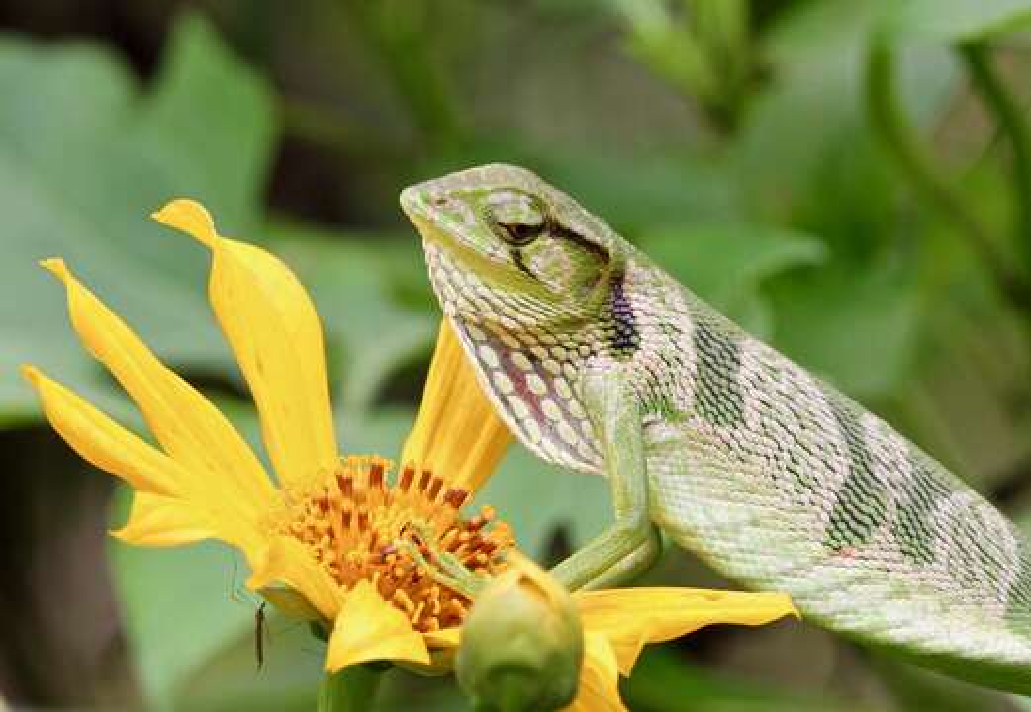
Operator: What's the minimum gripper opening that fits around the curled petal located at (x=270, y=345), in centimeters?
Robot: About 1.1 cm.
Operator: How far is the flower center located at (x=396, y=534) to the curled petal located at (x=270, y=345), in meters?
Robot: About 0.031 m.
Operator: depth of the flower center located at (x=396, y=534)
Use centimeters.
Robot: About 34.4 cm.
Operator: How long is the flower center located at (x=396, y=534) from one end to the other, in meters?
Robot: About 0.027 m.
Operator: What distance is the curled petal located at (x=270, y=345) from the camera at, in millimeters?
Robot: About 356 mm.
